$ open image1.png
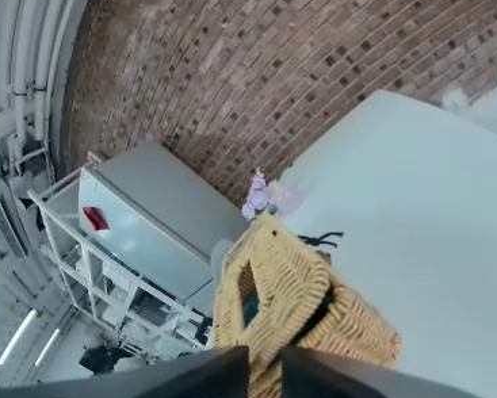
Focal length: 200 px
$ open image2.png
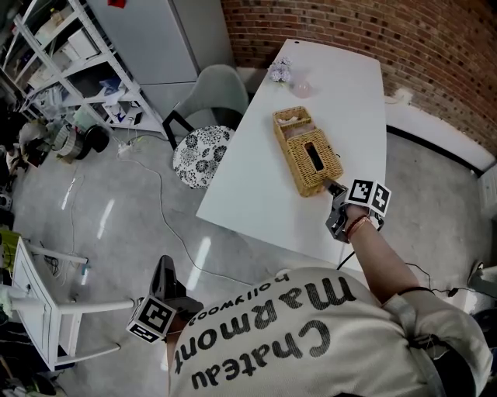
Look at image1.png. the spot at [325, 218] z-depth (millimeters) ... 382
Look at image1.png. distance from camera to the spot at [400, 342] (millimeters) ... 108
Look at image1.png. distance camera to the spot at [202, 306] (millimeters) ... 1227
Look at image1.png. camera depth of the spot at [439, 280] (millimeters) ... 128
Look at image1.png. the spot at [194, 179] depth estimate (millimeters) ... 1342
